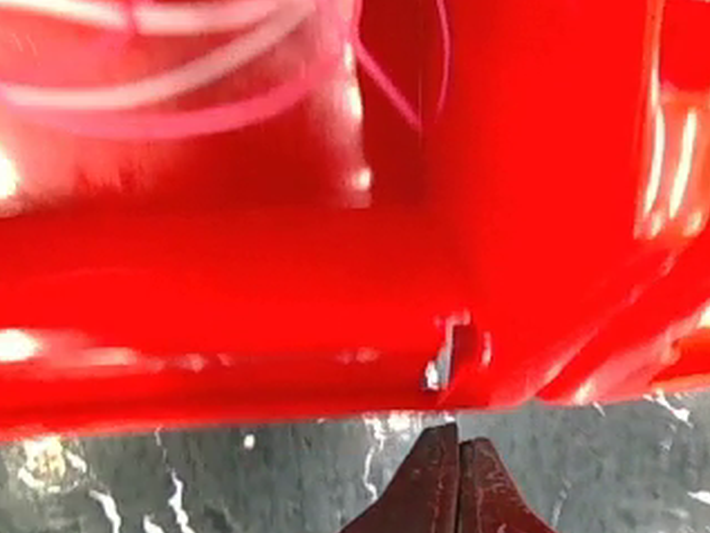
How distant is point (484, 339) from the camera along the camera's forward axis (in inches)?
4.55

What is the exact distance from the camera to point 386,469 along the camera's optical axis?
12.1cm

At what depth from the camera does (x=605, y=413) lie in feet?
0.562

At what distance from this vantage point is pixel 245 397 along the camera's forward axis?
119 mm

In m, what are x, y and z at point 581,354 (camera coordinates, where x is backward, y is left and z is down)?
(-0.100, -0.027, 0.010)

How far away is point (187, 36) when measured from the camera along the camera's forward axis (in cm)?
13.7

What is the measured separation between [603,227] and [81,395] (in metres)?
0.071

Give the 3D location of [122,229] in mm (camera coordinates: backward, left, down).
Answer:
(-137, 34, -5)

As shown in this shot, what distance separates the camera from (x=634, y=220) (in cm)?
7.6

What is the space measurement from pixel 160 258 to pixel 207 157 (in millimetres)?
21

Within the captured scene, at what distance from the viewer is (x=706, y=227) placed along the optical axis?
78 millimetres

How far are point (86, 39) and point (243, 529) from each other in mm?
90

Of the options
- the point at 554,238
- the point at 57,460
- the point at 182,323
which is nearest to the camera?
the point at 554,238

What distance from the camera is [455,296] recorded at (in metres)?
0.120

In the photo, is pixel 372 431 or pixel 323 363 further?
pixel 372 431

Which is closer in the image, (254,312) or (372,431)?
(254,312)

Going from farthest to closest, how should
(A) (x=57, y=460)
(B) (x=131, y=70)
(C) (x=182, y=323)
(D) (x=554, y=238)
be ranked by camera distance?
1. (A) (x=57, y=460)
2. (B) (x=131, y=70)
3. (C) (x=182, y=323)
4. (D) (x=554, y=238)

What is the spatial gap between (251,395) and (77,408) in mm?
22

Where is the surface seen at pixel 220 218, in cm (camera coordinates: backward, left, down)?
(-14.1, 2.0, -0.7)

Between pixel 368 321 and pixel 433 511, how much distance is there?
2.9 cm

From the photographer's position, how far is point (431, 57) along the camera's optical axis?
0.445ft

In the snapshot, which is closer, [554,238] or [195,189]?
[554,238]

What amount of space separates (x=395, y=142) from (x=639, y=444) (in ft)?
0.276
